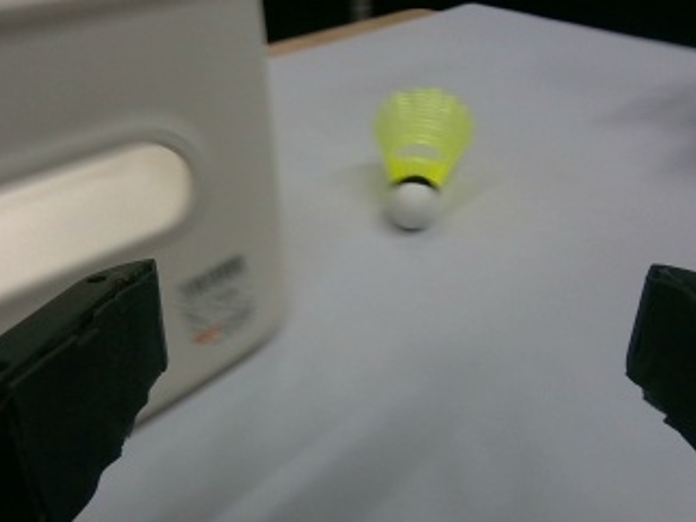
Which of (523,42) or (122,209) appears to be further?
(523,42)

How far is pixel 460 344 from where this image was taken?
0.699 feet

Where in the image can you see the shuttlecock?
(420, 153)

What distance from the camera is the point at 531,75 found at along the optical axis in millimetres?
465

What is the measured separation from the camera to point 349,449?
177mm

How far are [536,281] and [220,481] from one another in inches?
6.90

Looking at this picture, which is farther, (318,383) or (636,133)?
(636,133)

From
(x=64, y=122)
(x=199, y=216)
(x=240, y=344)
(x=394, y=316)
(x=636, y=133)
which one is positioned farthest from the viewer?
(x=636, y=133)

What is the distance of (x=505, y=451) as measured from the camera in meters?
0.176

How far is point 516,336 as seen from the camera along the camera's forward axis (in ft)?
0.710

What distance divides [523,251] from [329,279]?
0.358 feet

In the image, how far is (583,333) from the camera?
8.53 inches

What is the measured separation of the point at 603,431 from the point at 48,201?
1.088ft

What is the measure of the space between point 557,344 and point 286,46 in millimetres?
474

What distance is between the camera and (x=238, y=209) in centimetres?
15.6

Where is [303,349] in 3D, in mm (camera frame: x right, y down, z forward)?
(-20, 40, 212)

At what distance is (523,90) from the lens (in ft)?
1.422

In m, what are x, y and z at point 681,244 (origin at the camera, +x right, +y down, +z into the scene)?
(0.189, -0.009, 0.264)

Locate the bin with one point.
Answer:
[55, 172]
